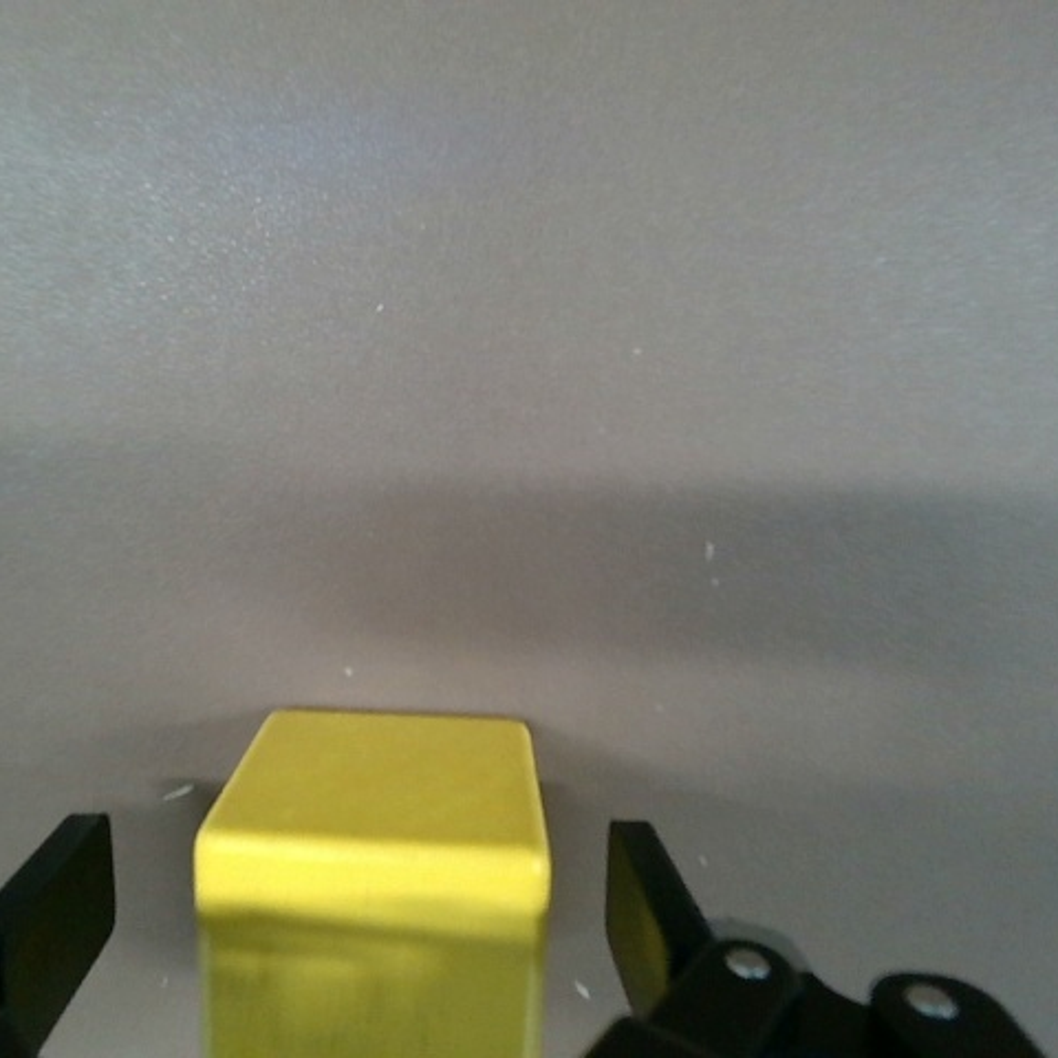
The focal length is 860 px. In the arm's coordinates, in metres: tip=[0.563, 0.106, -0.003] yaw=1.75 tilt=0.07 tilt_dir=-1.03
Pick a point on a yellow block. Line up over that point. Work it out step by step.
Yellow block: pixel (375, 812)
Where the gripper would land: (368, 842)
Gap right in the image ≈ 0.005 m
Gap up in the image ≈ 0.024 m
Image right, in the arm's axes = (cos(yaw), sin(yaw)) = (cos(1.75), sin(1.75)) = (-0.178, 0.984)
Image up, in the arm's axes = (-sin(yaw), cos(yaw)) = (-0.984, -0.178)
Move = gap right × image right + gap up × image up = 0.005 × (-0.178, 0.984) + 0.024 × (-0.984, -0.178) = (-0.025, 0.001) m
Goal = tip + move = (0.563, 0.106) + (-0.025, 0.001) = (0.538, 0.107) m
Length of the move = √((-0.025)² + 0.001²) = 0.025 m
Lined up to begin with (within 0.02 m)? 0.025 ≥ 0.02, so no
